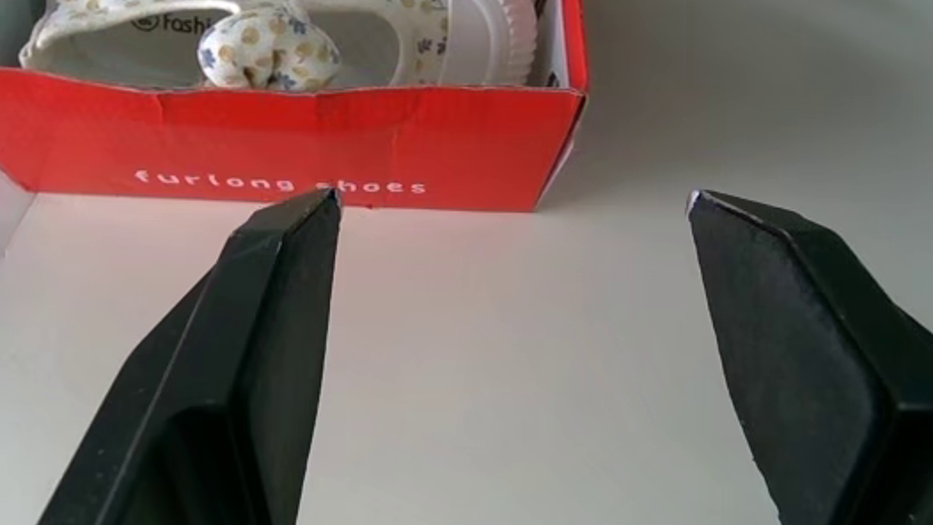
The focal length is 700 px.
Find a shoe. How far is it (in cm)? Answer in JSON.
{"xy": [149, 9], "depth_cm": 18.6}
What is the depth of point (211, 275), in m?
0.072
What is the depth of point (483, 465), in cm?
21.5
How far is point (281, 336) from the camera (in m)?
0.070
